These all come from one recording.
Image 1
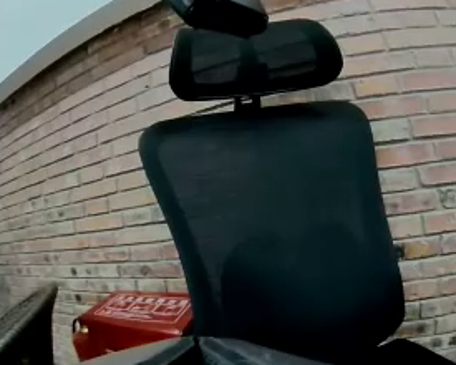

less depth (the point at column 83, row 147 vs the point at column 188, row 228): The point at column 188, row 228.
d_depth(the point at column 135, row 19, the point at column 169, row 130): 229mm.
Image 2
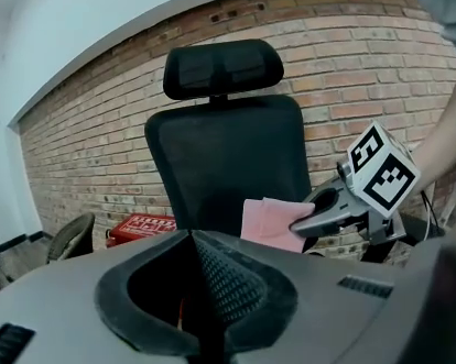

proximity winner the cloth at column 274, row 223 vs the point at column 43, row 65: The cloth at column 274, row 223.
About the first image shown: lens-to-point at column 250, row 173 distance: 496mm.
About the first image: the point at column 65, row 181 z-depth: 809mm.
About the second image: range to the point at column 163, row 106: 614mm.
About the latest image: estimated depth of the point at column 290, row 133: 528mm.
